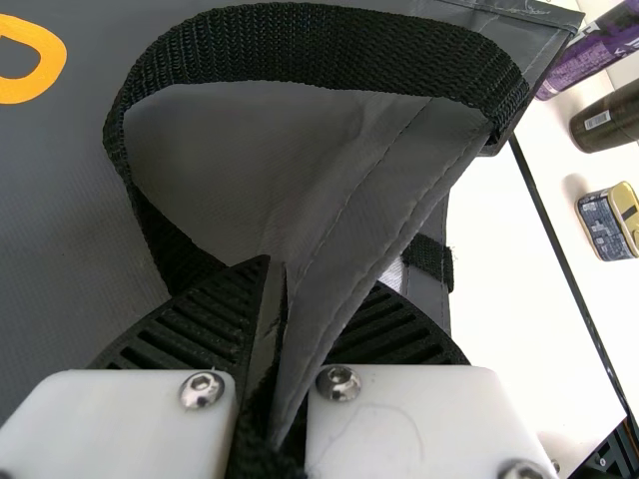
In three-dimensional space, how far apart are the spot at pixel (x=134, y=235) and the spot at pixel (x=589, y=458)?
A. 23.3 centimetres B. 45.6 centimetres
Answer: B. 45.6 centimetres
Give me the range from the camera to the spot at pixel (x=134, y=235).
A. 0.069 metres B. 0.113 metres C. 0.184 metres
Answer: C. 0.184 metres
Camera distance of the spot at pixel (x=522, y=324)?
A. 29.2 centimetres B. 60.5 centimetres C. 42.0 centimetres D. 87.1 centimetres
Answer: C. 42.0 centimetres
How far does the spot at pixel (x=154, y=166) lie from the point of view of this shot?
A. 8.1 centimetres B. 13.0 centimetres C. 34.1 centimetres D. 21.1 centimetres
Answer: D. 21.1 centimetres
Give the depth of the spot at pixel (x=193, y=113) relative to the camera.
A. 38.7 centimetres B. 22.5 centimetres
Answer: B. 22.5 centimetres
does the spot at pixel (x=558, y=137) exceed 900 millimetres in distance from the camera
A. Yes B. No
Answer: B. No
